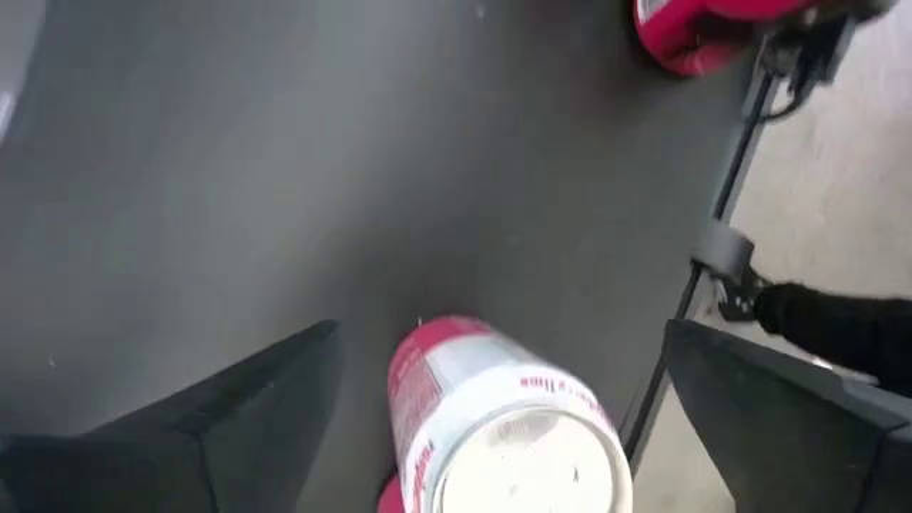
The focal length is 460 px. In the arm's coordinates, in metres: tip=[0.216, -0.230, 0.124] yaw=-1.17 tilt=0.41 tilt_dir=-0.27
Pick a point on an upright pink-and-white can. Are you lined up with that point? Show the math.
Upright pink-and-white can: at (478, 419)
Going straight down, the gripper lands at: (415, 291)
Offset right in the image ≈ -0.002 m
Offset up in the image ≈ -0.024 m
Image right, in the arm's axes = (cos(yaw), sin(yaw)) = (cos(-1.17), sin(-1.17)) = (0.390, -0.921)
Image up, in the arm's axes = (-sin(yaw), cos(yaw)) = (0.921, 0.390)
Move = offset right × image right + offset up × image up = -0.002 × (0.390, -0.921) + (-0.024) × (0.921, 0.390) = (-0.023, -0.008) m
New position = tip + move = (0.216, -0.230) + (-0.023, -0.008) = (0.193, -0.238) m
Distance to move = √((-0.023)² + (-0.008)²) = 0.024 m
Lined up (within 0.02 m)? 0.024 ≥ 0.02, so no
